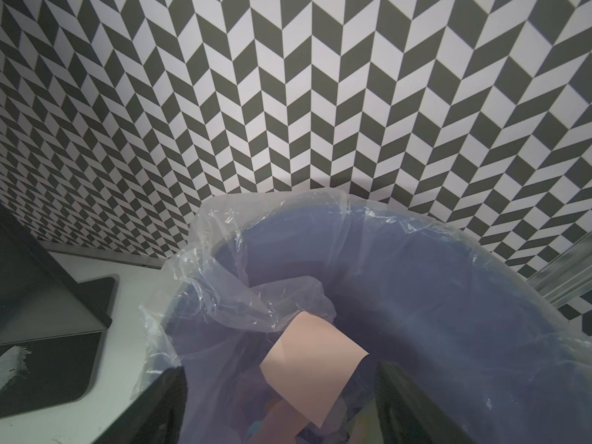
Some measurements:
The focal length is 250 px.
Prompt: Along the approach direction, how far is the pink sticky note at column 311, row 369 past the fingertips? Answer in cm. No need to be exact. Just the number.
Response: 8

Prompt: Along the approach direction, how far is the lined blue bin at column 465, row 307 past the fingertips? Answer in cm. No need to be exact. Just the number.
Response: 8

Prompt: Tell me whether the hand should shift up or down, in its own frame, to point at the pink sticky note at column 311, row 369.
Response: down

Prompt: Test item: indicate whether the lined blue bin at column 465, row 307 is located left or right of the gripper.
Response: right

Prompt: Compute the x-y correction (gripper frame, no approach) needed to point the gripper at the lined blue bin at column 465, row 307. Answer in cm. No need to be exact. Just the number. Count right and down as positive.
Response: +15, +4

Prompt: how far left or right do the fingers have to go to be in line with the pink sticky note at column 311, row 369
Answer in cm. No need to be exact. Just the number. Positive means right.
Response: +4

